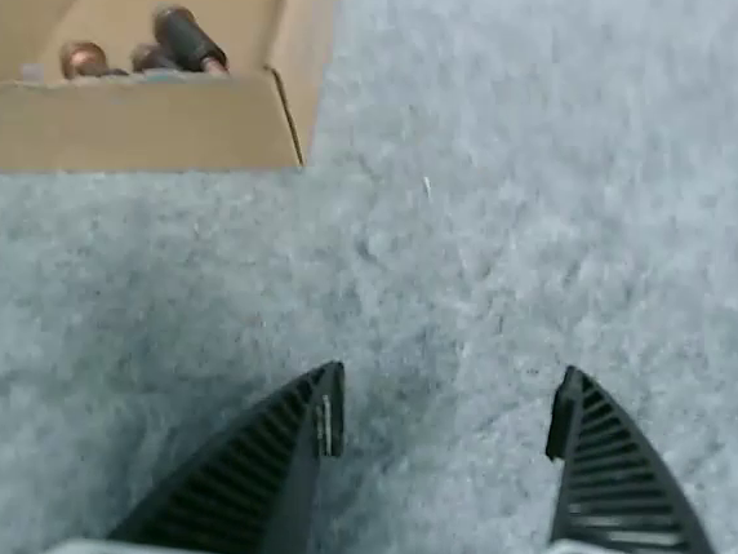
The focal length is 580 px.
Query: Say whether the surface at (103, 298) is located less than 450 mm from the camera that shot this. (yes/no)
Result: yes
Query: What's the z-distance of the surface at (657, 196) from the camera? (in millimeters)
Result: 210 mm from the camera.
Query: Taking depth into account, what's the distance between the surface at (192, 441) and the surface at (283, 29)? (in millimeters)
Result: Around 141 mm.
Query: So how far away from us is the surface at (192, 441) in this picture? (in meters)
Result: About 0.180 m from the camera.
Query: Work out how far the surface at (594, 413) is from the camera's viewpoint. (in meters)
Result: It's roughly 0.106 m from the lens.
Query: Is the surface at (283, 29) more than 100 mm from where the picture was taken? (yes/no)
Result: yes
